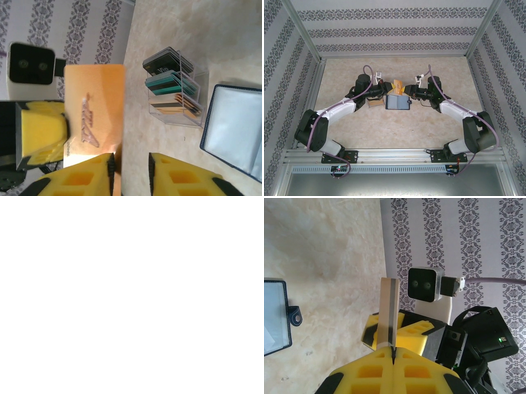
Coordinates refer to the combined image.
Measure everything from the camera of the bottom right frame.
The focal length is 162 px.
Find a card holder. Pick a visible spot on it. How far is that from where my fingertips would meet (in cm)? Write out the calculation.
Where the fingertips would meet: at (393, 355), depth ≈ 9.4 cm
Card holder: at (274, 317), depth ≈ 22.6 cm
Forward = object depth − fingertip depth = 22.6 − 9.4 = 13.2 cm
Right of the fingertips ≈ -16.8 cm
Down from the fingertips ≈ -0.6 cm
Straight-line distance = √(forward² + right² + down²) = √(13.2² + (-16.8)² + (-0.6)²) = 21.4 cm
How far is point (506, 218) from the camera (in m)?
0.566
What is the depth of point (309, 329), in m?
0.293
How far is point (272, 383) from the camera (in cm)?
22.6
